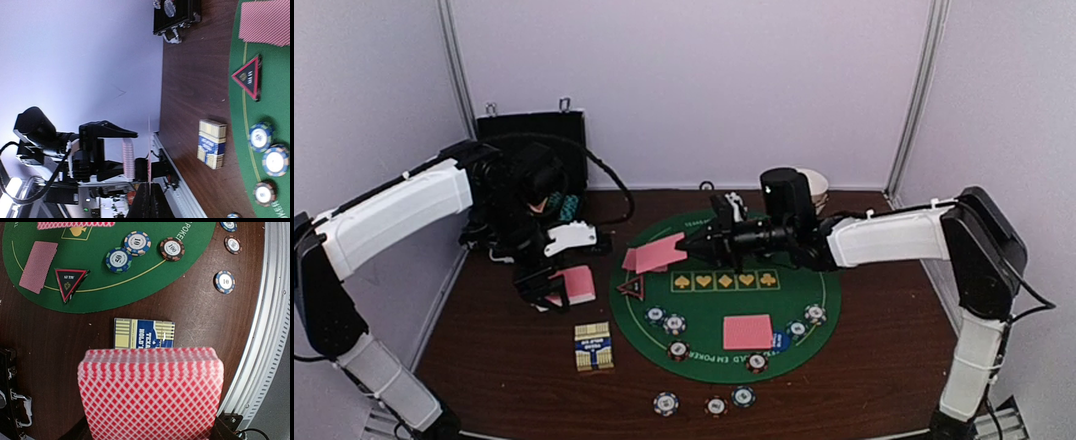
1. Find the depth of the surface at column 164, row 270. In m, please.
0.229 metres
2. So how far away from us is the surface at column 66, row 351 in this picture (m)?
0.245 metres
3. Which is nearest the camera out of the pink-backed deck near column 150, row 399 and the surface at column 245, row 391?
the pink-backed deck near column 150, row 399
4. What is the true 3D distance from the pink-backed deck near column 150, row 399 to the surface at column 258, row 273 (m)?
0.322 metres
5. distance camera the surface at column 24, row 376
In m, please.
0.248 metres
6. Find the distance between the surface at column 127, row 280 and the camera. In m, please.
0.229 metres
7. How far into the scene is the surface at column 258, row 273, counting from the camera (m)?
0.237 metres
